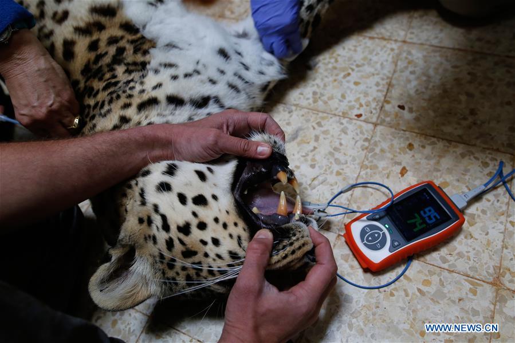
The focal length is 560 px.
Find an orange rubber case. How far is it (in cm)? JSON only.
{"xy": [409, 247], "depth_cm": 65.7}
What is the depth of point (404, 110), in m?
0.782
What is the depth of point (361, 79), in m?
0.827
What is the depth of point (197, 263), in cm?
60.8
